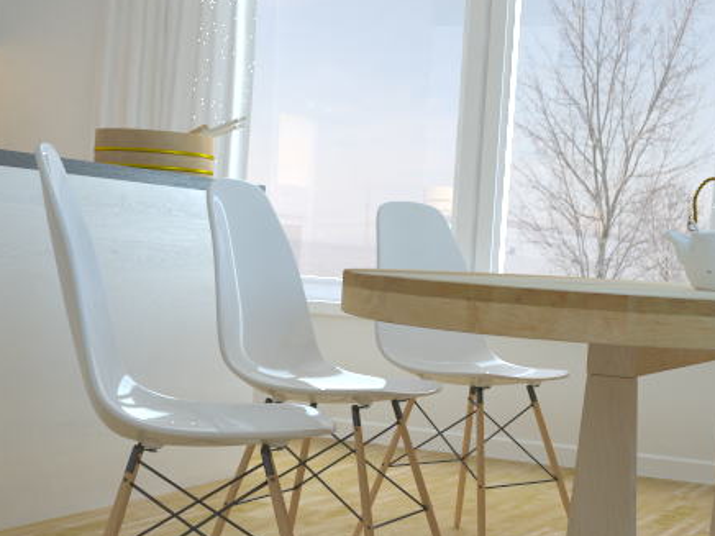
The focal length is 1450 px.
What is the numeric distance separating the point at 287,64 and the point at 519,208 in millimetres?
1181

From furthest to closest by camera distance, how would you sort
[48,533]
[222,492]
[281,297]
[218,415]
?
[222,492], [48,533], [281,297], [218,415]

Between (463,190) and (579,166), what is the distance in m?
0.47

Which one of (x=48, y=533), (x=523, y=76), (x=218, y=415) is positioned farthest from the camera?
(x=523, y=76)

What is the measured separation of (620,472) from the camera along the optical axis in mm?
2300

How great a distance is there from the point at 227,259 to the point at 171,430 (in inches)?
39.0

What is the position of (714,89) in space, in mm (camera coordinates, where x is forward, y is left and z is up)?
(5264, -1300, 651)

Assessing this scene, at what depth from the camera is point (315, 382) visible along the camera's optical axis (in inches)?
128

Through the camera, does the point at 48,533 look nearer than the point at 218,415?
No

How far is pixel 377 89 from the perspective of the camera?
5847 millimetres

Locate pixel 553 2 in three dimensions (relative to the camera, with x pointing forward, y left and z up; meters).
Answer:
(5.53, -0.75, 1.01)

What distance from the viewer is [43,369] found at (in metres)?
3.78

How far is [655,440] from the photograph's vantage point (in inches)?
206

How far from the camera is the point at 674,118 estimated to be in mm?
5325

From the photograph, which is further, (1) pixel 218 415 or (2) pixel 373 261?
(2) pixel 373 261

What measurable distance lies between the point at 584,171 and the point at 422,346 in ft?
6.00

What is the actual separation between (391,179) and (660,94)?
44.3 inches

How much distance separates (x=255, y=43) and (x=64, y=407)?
97.4 inches

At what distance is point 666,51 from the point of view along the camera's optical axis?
210 inches

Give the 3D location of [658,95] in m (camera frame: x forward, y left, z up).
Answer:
(5.35, -1.11, 0.64)

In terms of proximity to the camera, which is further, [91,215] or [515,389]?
[515,389]

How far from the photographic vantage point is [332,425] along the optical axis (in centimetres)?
237

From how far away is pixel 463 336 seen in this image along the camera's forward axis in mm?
3981
